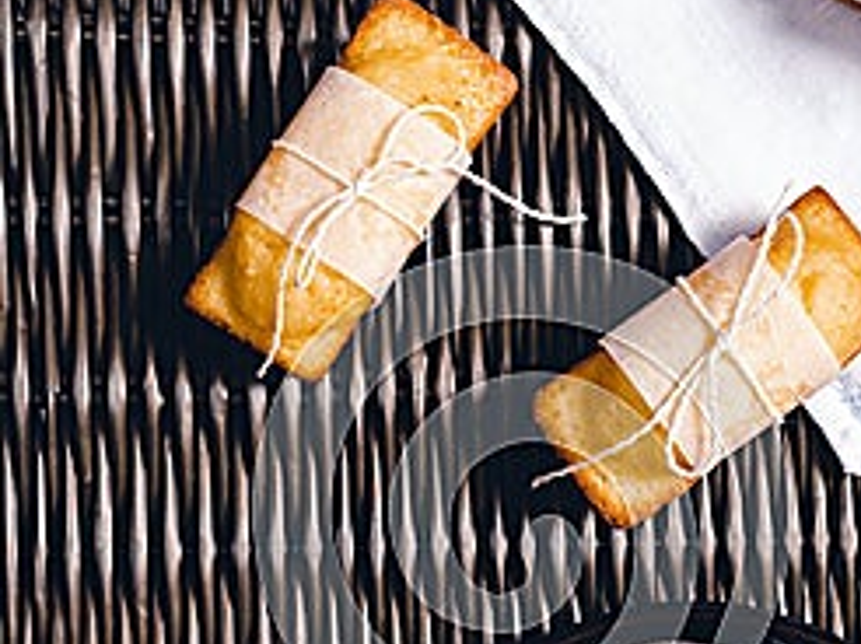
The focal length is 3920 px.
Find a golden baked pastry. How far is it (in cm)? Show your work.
Position in the image: (264, 250)
Edges: (250, 344), (453, 29)
Span in the image = sqrt((453 - 250)^2 + (344 - 29)^2) = 375 px
True span: about 7.4 cm
Distance = focal length * true span / span in the image = 3920 * 7.4 / 375 = 77.4 cm
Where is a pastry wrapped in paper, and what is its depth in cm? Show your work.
Position in the image: (316, 169)
Edges: (246, 341), (453, 29)
Span in the image = sqrt((453 - 246)^2 + (341 - 29)^2) = 374 px
True span: about 7.4 cm
Distance = focal length * true span / span in the image = 3920 * 7.4 / 374 = 77.6 cm
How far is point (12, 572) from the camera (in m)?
0.79
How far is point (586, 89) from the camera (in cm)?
79.6
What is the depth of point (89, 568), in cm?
79.1
